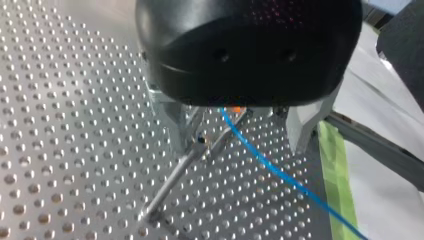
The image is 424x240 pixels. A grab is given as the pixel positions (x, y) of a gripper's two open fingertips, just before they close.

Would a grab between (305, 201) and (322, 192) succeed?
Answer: No

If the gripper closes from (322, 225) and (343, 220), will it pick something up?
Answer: Yes

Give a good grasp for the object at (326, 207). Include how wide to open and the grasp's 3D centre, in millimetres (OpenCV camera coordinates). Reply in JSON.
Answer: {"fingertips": [[316, 217], [337, 209]], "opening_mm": 45, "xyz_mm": [146, 110, 398]}

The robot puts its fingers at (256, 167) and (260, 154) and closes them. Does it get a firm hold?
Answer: Yes

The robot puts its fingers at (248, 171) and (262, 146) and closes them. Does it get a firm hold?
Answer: Yes

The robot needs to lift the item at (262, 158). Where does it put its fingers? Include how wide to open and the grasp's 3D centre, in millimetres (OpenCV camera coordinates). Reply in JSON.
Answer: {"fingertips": [[253, 166], [260, 152]], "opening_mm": 31, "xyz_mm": [55, 39, 403]}

